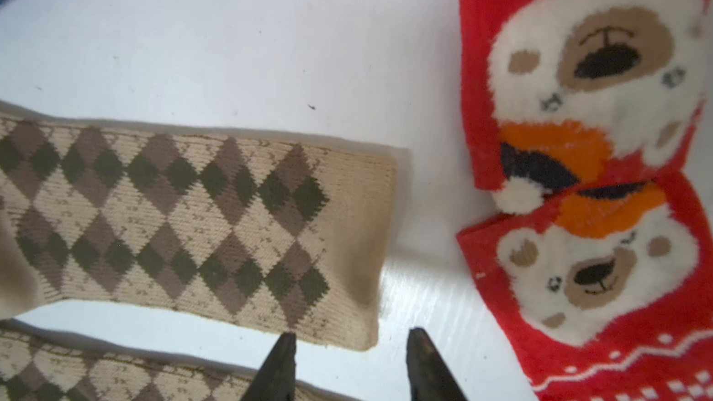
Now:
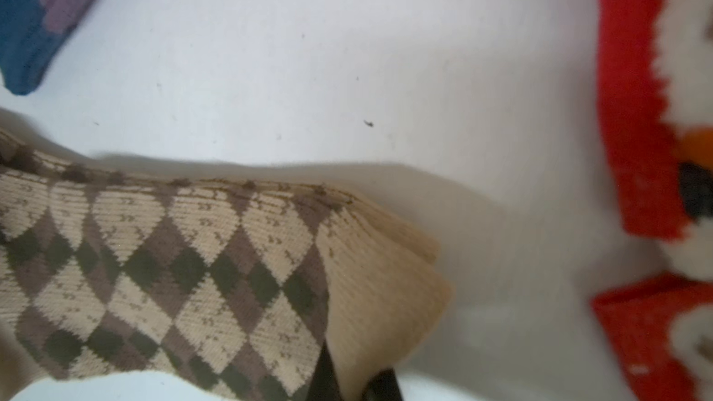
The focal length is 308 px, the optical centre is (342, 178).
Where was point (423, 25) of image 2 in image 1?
[353, 36]
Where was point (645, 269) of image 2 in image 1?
[488, 213]
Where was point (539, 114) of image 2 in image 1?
[428, 108]
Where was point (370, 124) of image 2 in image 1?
[313, 108]
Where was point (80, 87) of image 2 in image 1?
[22, 50]
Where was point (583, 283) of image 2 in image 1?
[454, 224]
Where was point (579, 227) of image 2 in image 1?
[451, 186]
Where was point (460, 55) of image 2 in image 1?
[378, 61]
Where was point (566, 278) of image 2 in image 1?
[443, 222]
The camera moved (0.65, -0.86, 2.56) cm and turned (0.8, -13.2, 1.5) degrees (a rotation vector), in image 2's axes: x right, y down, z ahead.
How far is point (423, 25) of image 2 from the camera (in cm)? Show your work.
Match in image 1: (353, 36)
Lens distortion: small, but non-square pixels can throw off triangulation
Estimated depth ≈ 8.0 cm
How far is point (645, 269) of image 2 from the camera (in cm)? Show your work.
Match in image 1: (488, 213)
Lens distortion: small
Without the rotation = (488, 213) rotated by (-0.8, 13.2, -1.5) degrees = (589, 218)
Disparity in x = 589 - 645 = -56 px
Pixels from centre = 589 - 342 = 247 px
Depth = (focal length * move right - pixels from centre * move ahead) / disparity = (308 * 0.65 - 247 * 2.56) / (-56) = (200.2 - 632.32) / (-56) = -432.12 / (-56) = 7.7 cm
